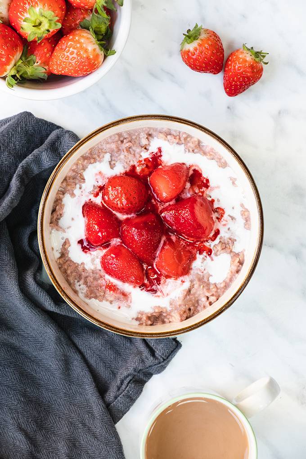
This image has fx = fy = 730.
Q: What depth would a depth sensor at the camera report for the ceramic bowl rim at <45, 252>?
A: 512mm
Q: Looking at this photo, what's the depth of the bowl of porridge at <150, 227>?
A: 513mm
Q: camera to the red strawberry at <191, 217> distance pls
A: 502mm
